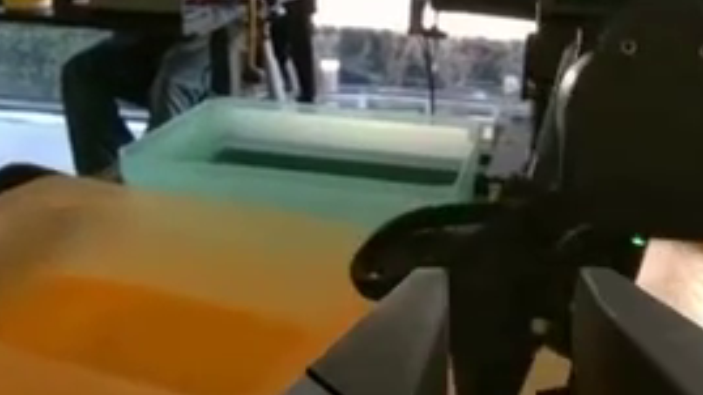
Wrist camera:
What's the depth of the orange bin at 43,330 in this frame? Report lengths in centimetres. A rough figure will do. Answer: Around 54 cm.
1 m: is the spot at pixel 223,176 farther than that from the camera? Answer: no
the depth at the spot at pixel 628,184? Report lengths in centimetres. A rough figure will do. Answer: The spot at pixel 628,184 sits about 26 cm away.
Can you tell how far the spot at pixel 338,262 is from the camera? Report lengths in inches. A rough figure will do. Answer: Approximately 20 in.
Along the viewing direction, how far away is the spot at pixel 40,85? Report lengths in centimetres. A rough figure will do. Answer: 366 cm, roughly.
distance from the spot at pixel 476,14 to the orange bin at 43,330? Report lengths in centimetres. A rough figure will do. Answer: Approximately 82 cm.
